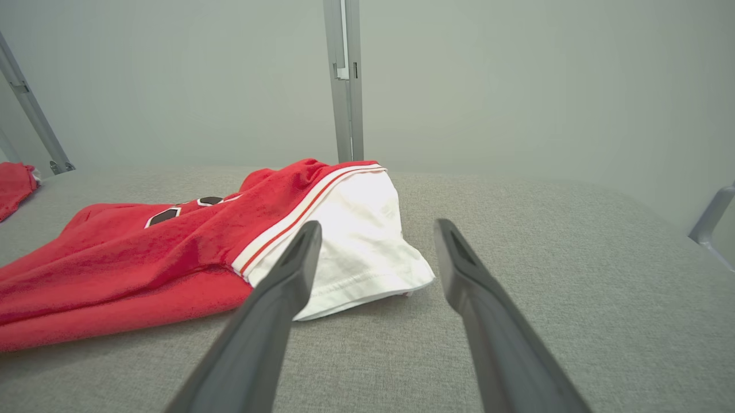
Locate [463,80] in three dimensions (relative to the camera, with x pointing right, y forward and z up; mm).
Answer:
(227, 655, 293)

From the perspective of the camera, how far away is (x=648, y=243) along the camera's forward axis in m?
0.298

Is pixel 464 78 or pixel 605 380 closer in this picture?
pixel 605 380

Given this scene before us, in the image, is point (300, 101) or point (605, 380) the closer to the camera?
point (605, 380)

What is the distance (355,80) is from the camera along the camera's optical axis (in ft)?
2.274

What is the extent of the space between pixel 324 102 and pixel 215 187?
401 mm

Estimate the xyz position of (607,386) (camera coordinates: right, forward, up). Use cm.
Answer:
(15.8, 17.5, -11.8)

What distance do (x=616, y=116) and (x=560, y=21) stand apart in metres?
0.262

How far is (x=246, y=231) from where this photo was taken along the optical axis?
0.831 ft

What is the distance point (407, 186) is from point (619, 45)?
0.594m

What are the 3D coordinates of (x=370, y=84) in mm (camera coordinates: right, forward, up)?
(12, 692, 298)

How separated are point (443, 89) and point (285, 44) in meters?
0.388

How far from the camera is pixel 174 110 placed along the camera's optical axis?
78.5 centimetres

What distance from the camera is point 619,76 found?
59.7cm

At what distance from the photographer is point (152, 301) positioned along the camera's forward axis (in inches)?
8.57

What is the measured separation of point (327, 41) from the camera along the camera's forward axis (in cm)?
64.7

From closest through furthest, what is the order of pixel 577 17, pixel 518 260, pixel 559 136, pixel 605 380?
pixel 605 380 < pixel 518 260 < pixel 577 17 < pixel 559 136

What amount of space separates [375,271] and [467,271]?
0.459ft

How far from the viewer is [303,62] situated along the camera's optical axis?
0.676m

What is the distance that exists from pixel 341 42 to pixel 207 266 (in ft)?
1.950

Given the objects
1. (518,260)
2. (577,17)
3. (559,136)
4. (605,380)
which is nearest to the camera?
(605,380)

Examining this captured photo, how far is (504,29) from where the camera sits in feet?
1.939

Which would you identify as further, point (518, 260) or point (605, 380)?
point (518, 260)
